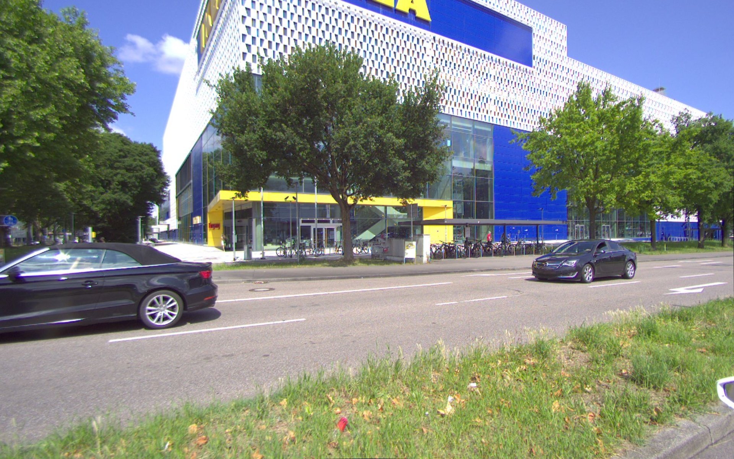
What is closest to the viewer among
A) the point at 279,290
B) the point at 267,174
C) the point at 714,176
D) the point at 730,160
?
the point at 279,290

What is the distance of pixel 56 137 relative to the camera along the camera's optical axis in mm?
22264

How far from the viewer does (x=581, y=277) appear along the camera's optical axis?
12758 mm

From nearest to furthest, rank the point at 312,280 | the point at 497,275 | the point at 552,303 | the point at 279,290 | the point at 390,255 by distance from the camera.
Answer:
the point at 552,303 → the point at 279,290 → the point at 312,280 → the point at 497,275 → the point at 390,255

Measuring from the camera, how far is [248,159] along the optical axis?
640 inches

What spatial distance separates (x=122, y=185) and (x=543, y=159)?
59.2 meters

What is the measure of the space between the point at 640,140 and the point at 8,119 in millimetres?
39520

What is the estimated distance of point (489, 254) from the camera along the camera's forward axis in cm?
2643

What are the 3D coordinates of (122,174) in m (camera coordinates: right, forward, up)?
(-37.35, 56.97, 8.30)

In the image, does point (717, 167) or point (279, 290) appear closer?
point (279, 290)

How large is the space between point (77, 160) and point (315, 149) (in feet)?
79.0

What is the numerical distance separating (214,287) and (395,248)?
57.5 feet

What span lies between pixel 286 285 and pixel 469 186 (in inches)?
2123

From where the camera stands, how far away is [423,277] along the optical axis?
43.6ft

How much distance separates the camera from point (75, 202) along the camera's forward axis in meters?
54.0

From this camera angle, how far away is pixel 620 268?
1393 centimetres

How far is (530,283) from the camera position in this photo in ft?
35.9

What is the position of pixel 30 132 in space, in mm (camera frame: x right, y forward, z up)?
(-16811, 18625, 4749)

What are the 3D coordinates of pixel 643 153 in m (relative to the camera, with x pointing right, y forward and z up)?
(21.99, 30.21, 6.10)

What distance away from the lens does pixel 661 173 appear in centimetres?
2887

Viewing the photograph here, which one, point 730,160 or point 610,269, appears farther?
point 730,160

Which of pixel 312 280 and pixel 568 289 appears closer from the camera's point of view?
pixel 568 289

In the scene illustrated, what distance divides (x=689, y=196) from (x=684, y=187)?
2290 millimetres
